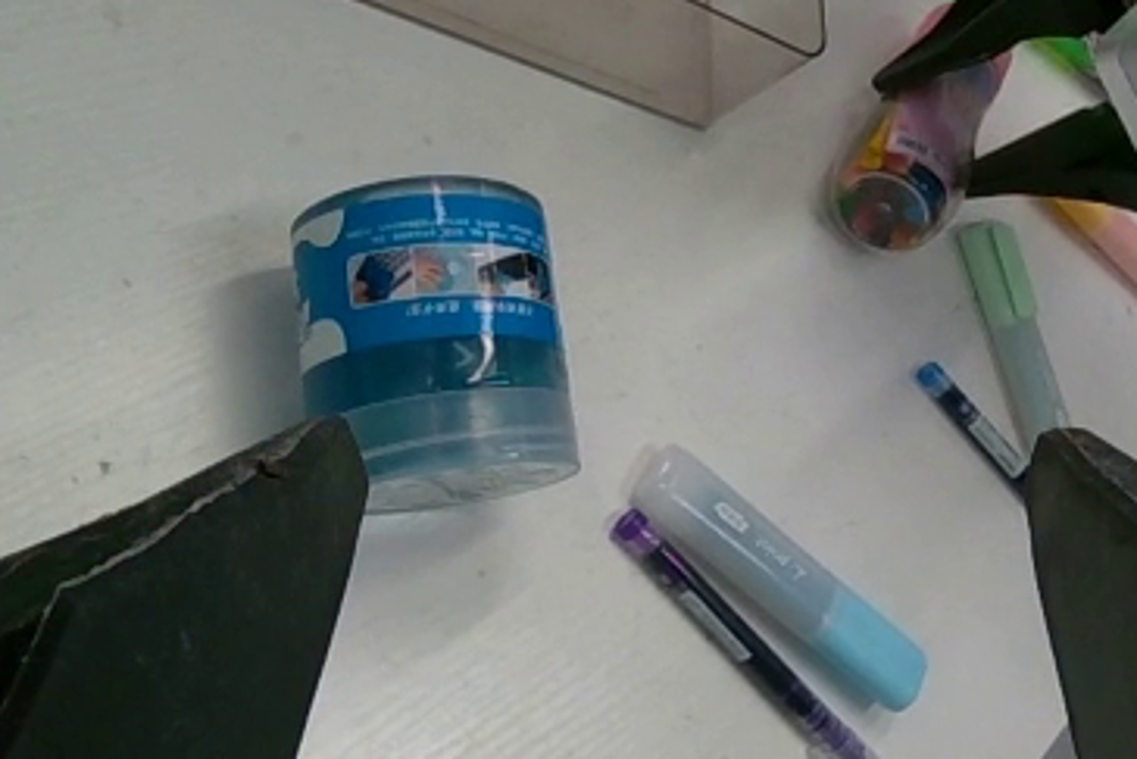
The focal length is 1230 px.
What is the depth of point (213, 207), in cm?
31.8
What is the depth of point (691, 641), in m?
0.370
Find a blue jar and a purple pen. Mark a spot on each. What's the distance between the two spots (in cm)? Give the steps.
Blue jar: pixel (426, 273), depth ≈ 28.3 cm
Purple pen: pixel (835, 748), depth ≈ 38.7 cm
Gap across the image ≈ 17.9 cm
Depth gap = 38.7 − 28.3 = 10.4 cm
Straight-line distance = √(gap across the image² + depth gap²) = √(17.9² + 10.4²) = 20.7 cm
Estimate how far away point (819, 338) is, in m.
0.447
